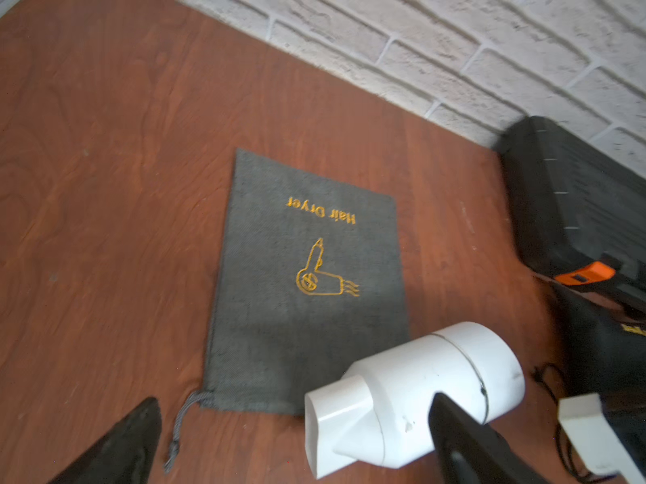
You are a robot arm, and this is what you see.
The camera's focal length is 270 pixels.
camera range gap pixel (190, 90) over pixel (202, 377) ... 117 mm
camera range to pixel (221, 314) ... 232 mm
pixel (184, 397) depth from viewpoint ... 199 mm
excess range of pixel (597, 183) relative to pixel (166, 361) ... 293 mm
